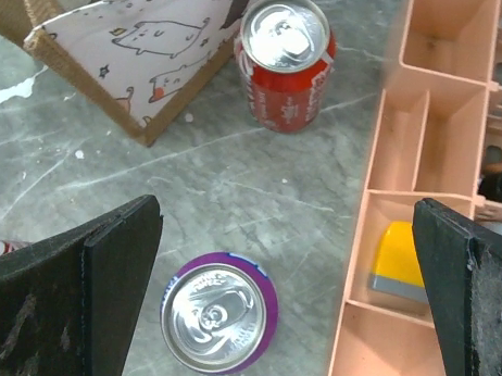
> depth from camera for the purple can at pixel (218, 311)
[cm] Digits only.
22.2
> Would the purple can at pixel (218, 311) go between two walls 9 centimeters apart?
yes
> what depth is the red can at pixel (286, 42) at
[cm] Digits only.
25.9
